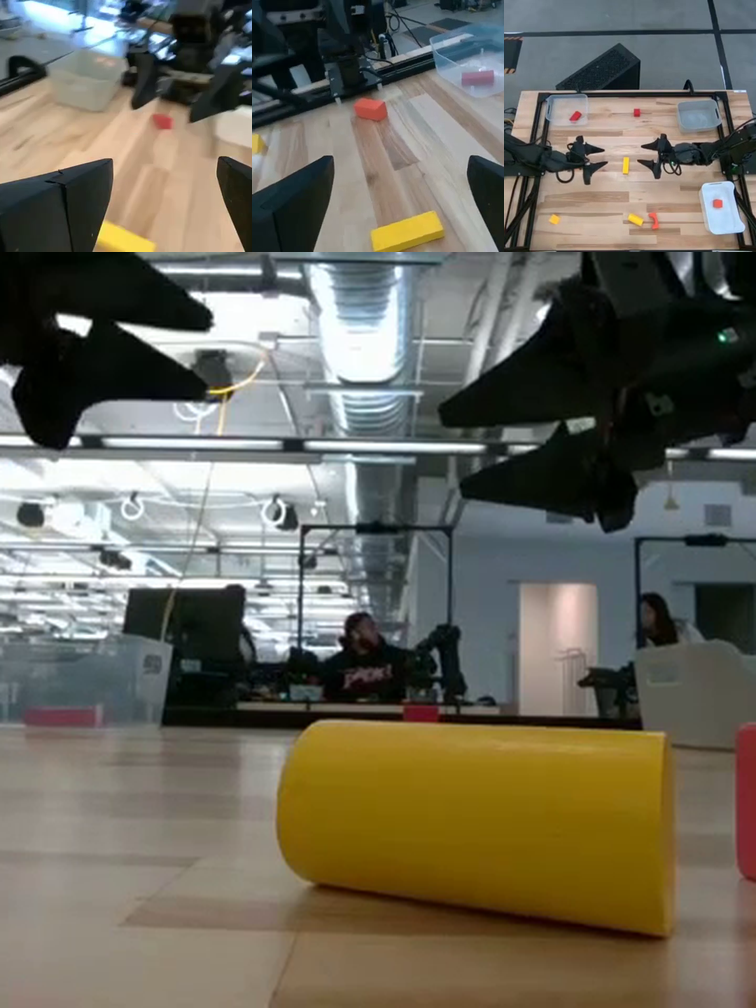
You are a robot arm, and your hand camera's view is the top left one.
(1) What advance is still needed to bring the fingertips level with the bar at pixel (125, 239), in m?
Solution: Something like 0.117 m.
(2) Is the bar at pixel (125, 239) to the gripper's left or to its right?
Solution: Left, I think.
